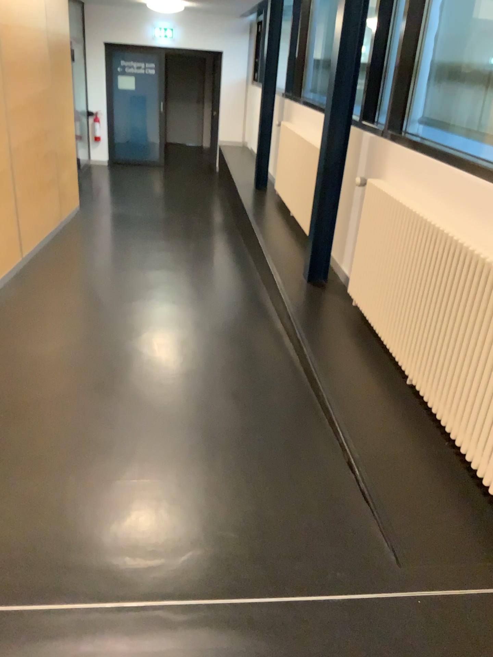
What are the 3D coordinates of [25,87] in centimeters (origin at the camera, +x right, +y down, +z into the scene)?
(-182, -194, 456)

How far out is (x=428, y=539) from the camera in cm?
189

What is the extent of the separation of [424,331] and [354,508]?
92cm

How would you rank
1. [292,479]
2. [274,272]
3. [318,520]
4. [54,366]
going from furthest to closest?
[274,272] → [54,366] → [292,479] → [318,520]

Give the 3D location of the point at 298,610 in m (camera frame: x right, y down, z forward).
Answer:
(0.15, 0.84, 1.61)

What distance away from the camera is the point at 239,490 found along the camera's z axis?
6.89 ft

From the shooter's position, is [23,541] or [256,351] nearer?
[23,541]

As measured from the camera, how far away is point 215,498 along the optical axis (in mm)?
2047

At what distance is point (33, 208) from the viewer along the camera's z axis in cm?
482

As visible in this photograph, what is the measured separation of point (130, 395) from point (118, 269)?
2239 mm

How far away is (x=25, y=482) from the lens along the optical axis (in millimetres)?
2061

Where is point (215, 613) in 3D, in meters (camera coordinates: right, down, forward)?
(-0.09, 0.84, 1.58)

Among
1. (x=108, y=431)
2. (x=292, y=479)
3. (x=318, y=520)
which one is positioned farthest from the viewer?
(x=108, y=431)

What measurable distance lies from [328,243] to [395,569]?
2607 mm

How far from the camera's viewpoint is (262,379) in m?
2.99

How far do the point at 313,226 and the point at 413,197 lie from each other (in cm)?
117

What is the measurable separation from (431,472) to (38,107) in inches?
178

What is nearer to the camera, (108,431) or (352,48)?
(108,431)

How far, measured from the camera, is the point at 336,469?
2.26 meters

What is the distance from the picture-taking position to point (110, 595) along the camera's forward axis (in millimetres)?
1607

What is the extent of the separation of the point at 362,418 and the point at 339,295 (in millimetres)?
1522

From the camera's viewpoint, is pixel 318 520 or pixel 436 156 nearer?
pixel 318 520

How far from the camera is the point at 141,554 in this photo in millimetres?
1759
